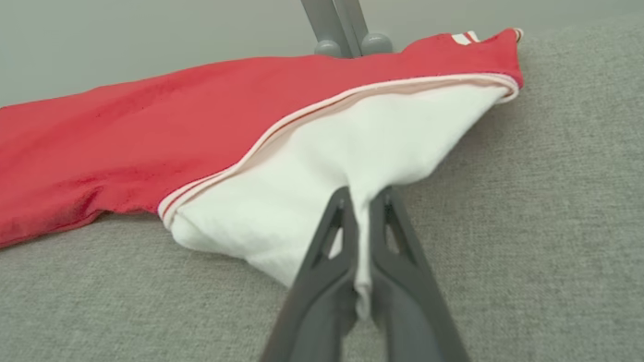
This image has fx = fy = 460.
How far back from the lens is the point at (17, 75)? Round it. 78 centimeters
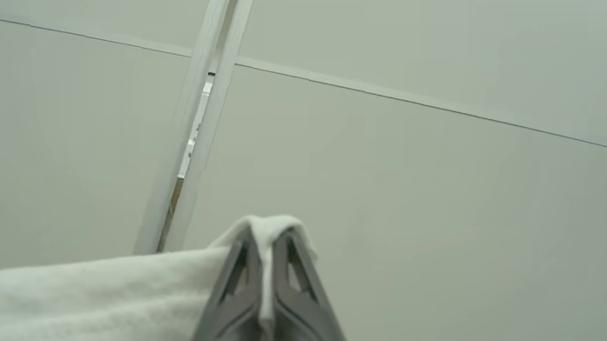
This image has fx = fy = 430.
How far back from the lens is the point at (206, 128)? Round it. 84 centimeters
